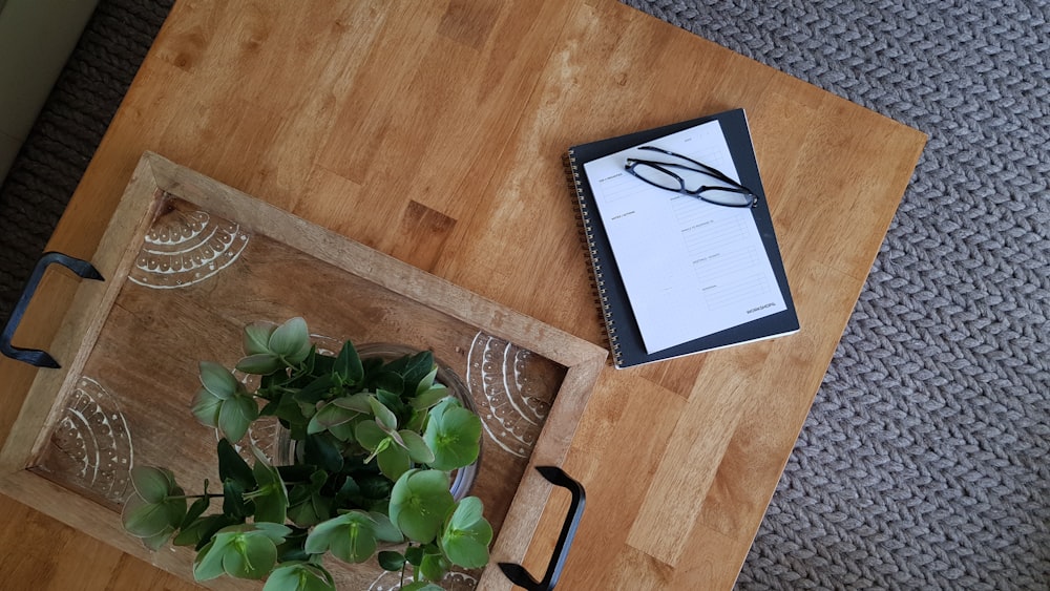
What is the distance between the camera and the black notebook cover at [606, 260]? Use millimeters. Use a full sentence.

The estimated depth of the black notebook cover at [606, 260] from the camera is 974 millimeters.

What is the distance between the camera and the eyeglasses at [691, 180]? Use millimeters. Use a full sentence.

The estimated depth of the eyeglasses at [691, 180] from the camera is 981 millimeters.

What is the distance between the camera and the spiral notebook at [680, 246]? Use millimeters. Use a full sentence.

The estimated depth of the spiral notebook at [680, 246] from the camera is 981 millimeters.

